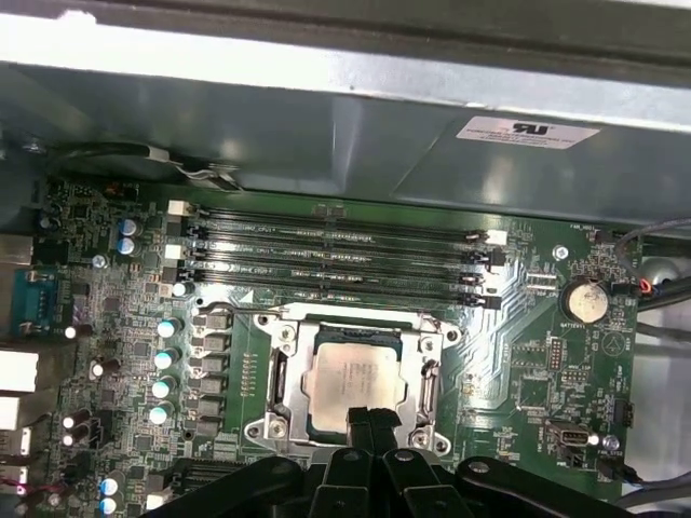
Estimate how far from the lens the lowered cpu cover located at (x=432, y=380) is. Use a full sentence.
By my estimate, the lowered cpu cover located at (x=432, y=380) is 20.7 centimeters from the camera.

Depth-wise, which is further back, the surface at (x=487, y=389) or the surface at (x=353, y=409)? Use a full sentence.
Seen from the camera, of the surface at (x=487, y=389) and the surface at (x=353, y=409) the further one is the surface at (x=487, y=389).

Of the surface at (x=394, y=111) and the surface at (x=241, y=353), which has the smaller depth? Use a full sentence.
Of the surface at (x=394, y=111) and the surface at (x=241, y=353), nearest the camera position is the surface at (x=394, y=111).

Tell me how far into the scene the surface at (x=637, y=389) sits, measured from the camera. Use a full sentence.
The depth of the surface at (x=637, y=389) is 23.2 centimeters.

